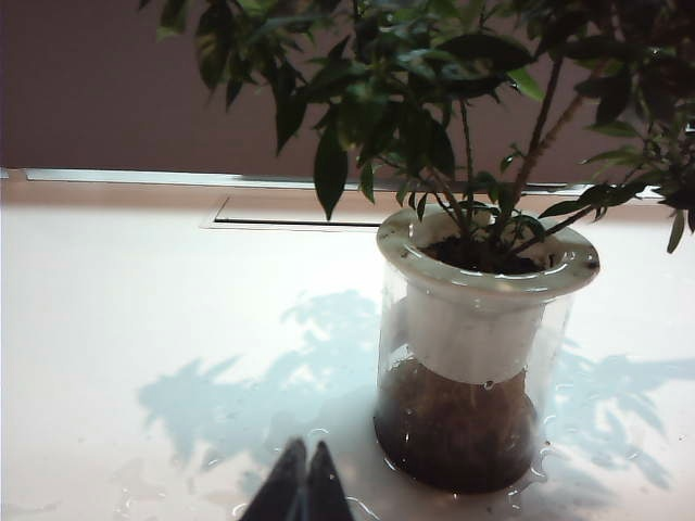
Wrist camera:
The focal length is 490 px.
1. gripper pushed 80 millimeters where it points... still short of the potted plant near (x=478, y=326)? Reply YES or NO.
YES.
2. Is the potted plant near (x=478, y=326) leftward or rightward of the gripper?
right
